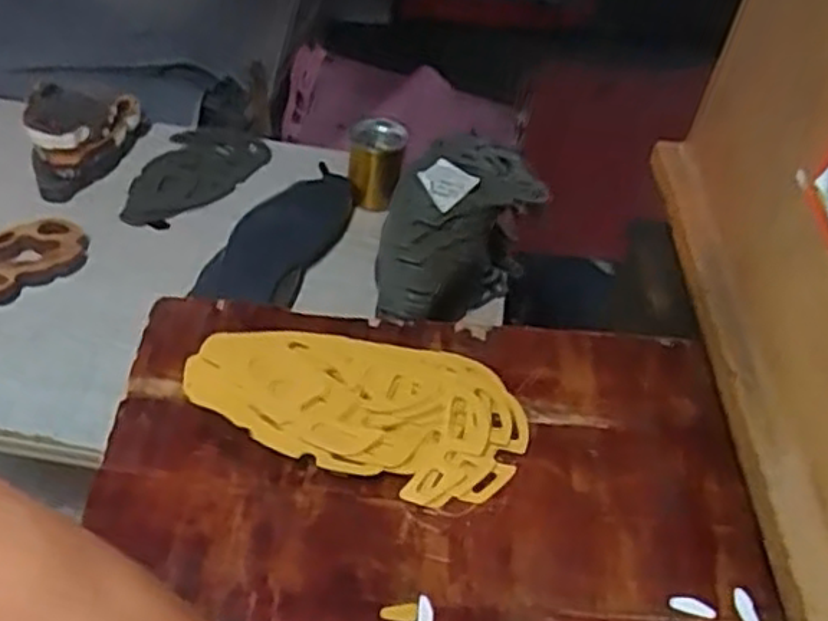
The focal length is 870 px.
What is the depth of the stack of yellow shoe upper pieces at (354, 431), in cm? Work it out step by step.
Edge pixels: (201, 343), (516, 465)
True size ≈ 27.0 cm
Apparent size = √((516 − 201)² + (465 − 343)²) = 338 px
Depth = focal length × true size / apparent size = 870 × 27.0 / 338 = 69.5 cm
